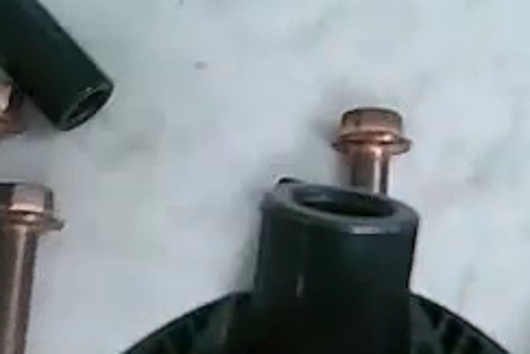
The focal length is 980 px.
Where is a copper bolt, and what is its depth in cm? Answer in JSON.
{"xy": [374, 151], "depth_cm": 24.7}
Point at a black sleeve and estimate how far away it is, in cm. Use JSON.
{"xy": [326, 352], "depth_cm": 11.8}
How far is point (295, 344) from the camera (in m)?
0.118
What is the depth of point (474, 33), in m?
0.267
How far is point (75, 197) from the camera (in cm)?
24.5
